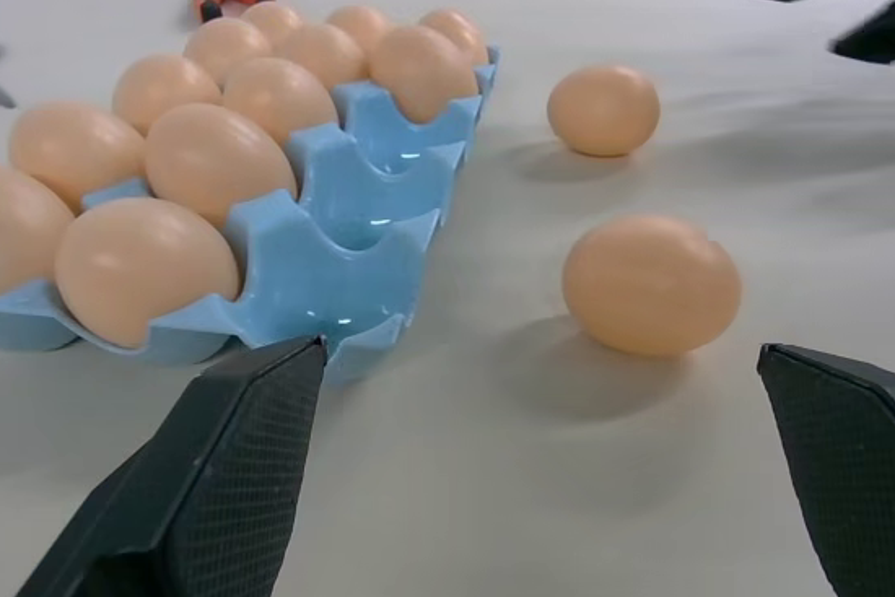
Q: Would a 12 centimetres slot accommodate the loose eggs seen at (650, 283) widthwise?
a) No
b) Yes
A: b
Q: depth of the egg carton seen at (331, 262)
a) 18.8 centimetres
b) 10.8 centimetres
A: a
